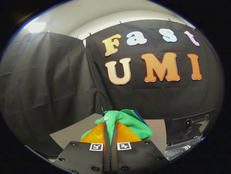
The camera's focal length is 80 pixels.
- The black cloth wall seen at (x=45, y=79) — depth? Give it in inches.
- The black cloth wall seen at (x=45, y=79) sits about 18.2 inches away.
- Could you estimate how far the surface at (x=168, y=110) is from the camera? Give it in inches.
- Estimated at 26.5 inches.
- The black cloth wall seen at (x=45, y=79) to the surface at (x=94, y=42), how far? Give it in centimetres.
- Roughly 91.1 centimetres in a straight line.
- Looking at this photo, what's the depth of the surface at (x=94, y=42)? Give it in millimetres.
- 956 millimetres from the camera.
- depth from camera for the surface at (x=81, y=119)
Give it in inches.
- Looks like 30.0 inches.
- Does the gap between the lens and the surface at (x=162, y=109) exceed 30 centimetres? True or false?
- True
